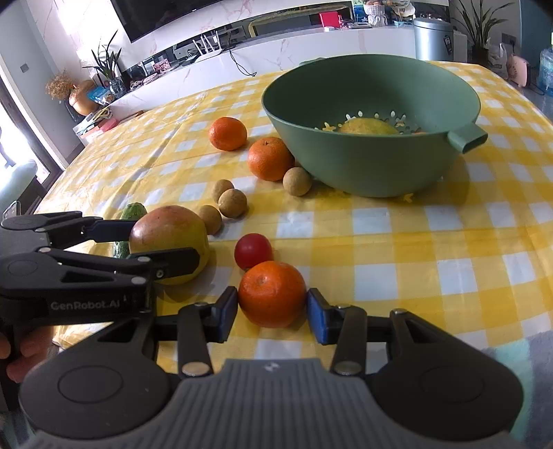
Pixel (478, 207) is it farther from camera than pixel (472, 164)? nope
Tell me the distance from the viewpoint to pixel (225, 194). That's 9.0 inches.
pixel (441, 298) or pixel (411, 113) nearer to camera Pixel (441, 298), by the look of it.
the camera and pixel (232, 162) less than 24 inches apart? yep
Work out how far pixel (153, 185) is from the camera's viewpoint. About 12.7 inches.
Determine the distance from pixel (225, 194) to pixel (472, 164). Close to 9.8 inches.
